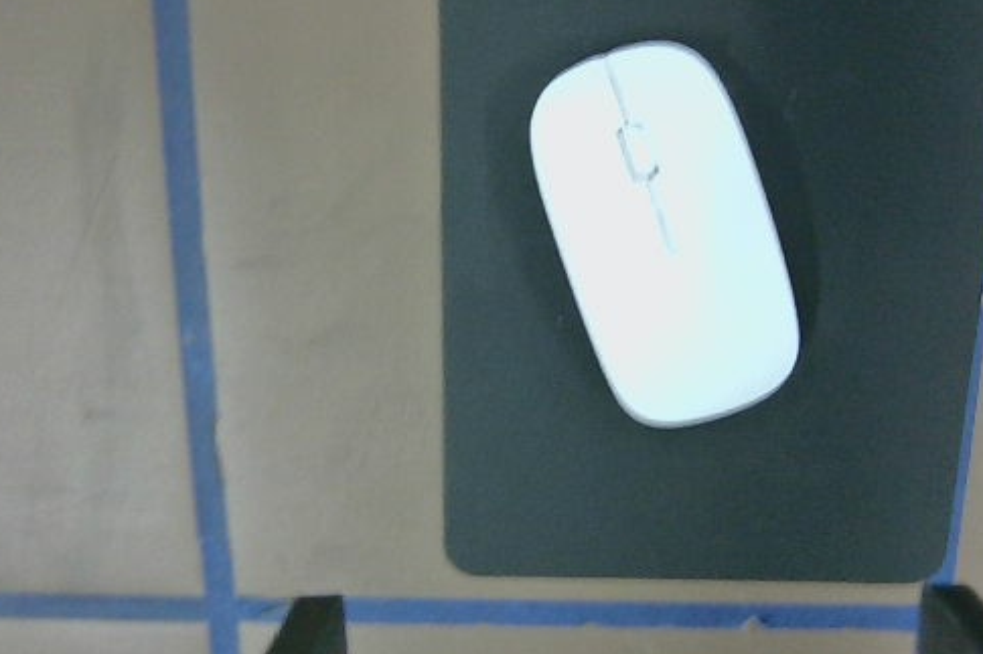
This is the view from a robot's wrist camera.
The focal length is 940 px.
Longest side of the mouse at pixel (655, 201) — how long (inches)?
around 4.3 in
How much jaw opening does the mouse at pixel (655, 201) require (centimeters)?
around 5.9 cm
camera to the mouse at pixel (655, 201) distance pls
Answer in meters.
around 0.255 m
